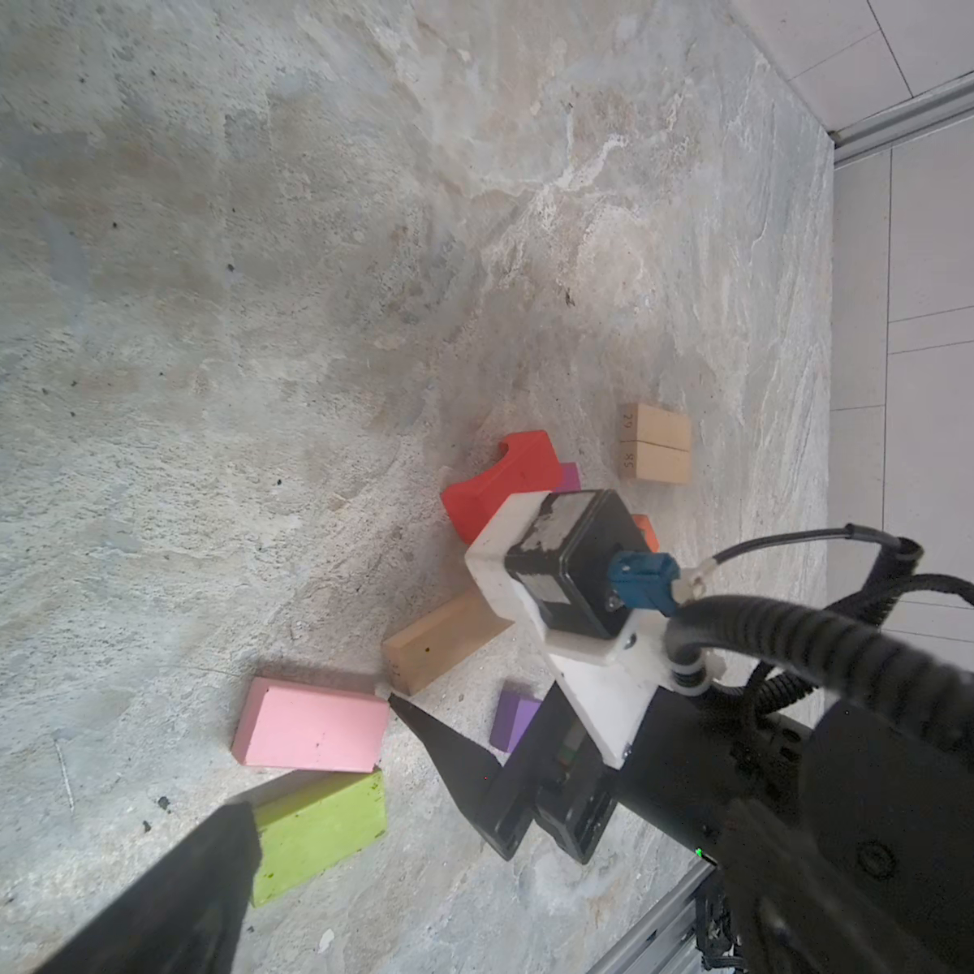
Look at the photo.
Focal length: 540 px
After a vertical flip of this frame, where would the pink rectangle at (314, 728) appear: right or left?
A. right B. left
B
With the camera held level facing south, which way from centre lies the pink rectangle, west or east?
A. west B. east
B
